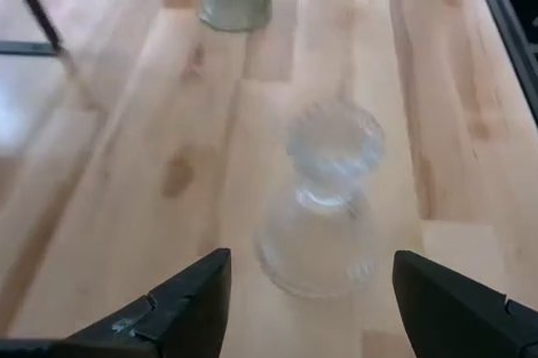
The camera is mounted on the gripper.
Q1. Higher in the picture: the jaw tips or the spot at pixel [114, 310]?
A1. the jaw tips

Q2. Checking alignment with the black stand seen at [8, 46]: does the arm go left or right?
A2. left

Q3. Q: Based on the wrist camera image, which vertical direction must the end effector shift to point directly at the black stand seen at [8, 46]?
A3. up

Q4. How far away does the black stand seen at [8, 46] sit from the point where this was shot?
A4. approximately 33.3cm

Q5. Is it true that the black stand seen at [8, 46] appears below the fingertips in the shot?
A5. no

